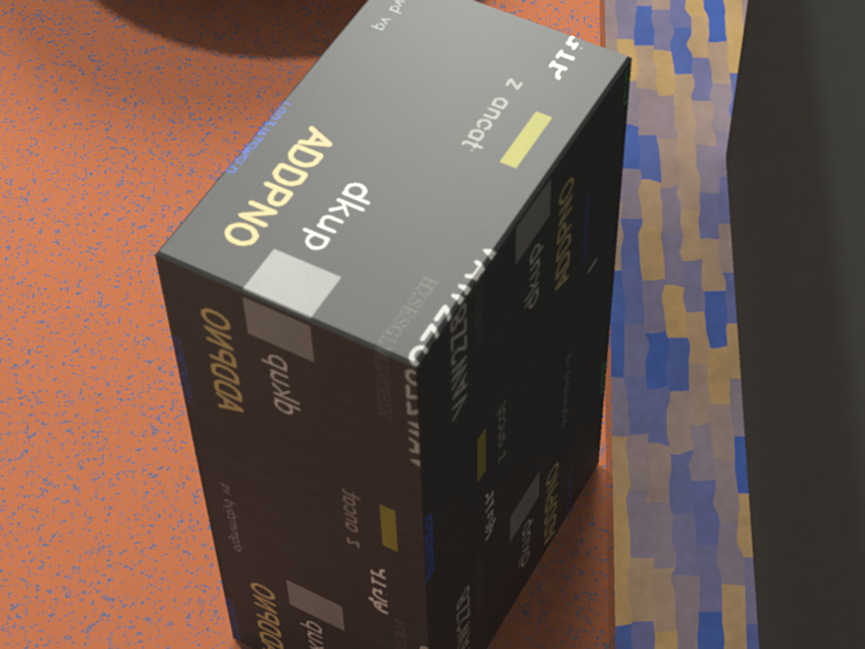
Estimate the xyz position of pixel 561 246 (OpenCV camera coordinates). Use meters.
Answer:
(0.029, -0.017, 0.437)

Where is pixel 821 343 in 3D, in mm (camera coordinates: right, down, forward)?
(229, 11, 1148)

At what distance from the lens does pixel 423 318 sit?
384 mm

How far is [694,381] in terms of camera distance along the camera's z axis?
5.097 ft

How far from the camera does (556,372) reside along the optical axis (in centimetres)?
47.4

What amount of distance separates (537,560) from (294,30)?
0.748 ft

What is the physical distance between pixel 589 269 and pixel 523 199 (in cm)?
6.6

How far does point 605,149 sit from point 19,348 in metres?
0.225

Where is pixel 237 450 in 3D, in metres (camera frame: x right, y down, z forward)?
(-0.044, 0.028, 0.441)

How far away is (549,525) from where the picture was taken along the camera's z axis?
1.734 feet

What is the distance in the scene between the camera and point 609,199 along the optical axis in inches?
18.02

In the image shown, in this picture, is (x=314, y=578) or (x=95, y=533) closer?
(x=314, y=578)

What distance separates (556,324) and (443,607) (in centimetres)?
7.3

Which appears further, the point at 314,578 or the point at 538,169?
the point at 314,578

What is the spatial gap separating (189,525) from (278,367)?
6.01 inches

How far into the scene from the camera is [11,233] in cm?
61.4

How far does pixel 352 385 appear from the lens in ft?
1.294

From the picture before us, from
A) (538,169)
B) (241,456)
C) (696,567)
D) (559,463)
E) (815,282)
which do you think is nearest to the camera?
(538,169)

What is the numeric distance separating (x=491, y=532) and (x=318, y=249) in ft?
0.363

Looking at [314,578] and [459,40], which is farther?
[314,578]

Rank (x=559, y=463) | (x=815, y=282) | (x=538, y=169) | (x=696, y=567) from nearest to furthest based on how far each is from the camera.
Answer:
(x=538, y=169), (x=559, y=463), (x=815, y=282), (x=696, y=567)

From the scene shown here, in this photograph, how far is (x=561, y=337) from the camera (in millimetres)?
466

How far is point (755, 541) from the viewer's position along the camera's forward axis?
1.438m
